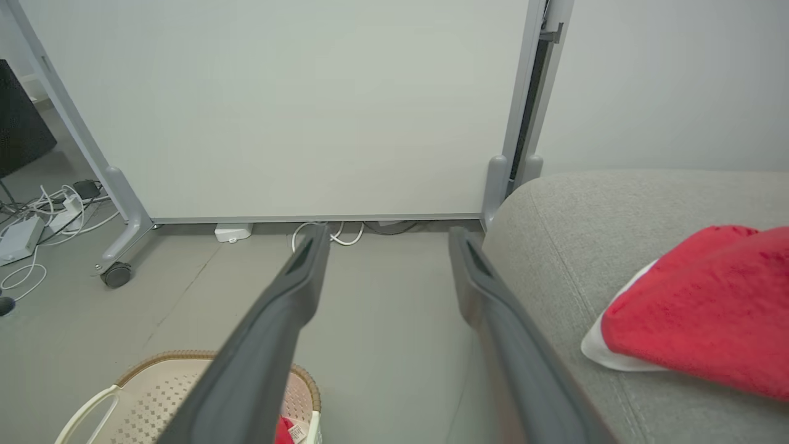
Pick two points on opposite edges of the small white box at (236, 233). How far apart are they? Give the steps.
Actual size ≈ 9.8 cm
Edges: (215, 233), (251, 233)
Size in the image = 251 - 215 = 36 px
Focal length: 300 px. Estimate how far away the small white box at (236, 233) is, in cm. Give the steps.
Distance from the camera = focal length · actual size / size in the image = 300 · 9.8 / 36 = 81.7 cm
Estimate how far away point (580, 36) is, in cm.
53.0
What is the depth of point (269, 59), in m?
0.575
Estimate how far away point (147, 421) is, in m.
0.423
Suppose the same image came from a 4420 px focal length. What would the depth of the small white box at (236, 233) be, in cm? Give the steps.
Distance from the camera = focal length · actual size / size in the image = 4420 · 9.8 / 36 = 1203.2 cm
